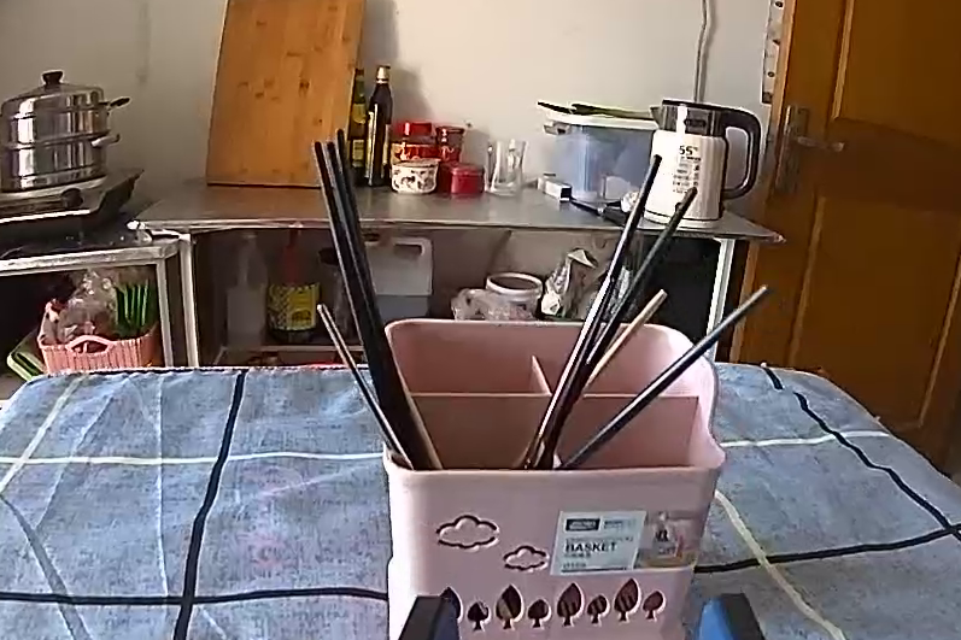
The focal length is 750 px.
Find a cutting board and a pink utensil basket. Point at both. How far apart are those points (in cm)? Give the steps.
Cutting board: at (287, 54), depth ~ 133.7 cm
Pink utensil basket: at (562, 565), depth ~ 32.2 cm
Gap in the image plane ~ 102.9 cm
Depth gap = 133.7 - 32.2 = 101.5 cm
Total distance = sqrt(gap in the image plane**2 + depth gap**2) = sqrt(102.9**2 + 101.5**2) = 144.5 cm
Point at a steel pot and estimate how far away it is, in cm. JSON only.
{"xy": [53, 130], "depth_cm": 101.8}
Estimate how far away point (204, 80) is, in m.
1.346
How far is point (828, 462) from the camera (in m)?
0.564
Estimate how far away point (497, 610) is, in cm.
32.8
